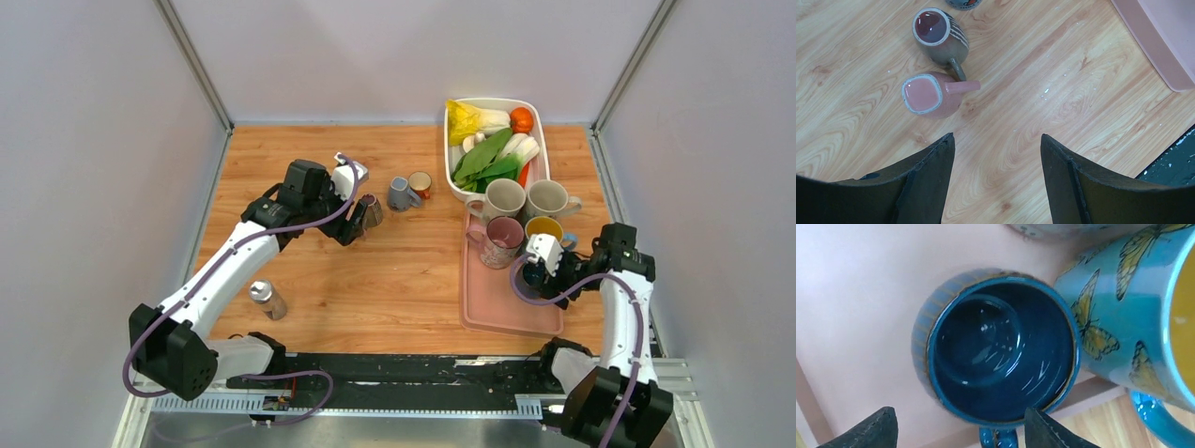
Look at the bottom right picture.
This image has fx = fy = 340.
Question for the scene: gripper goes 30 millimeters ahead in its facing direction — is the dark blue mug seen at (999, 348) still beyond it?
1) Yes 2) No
1)
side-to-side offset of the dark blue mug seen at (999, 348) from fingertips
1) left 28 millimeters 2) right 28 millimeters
2)
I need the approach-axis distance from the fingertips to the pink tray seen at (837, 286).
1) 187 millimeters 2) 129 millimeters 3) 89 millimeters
3)
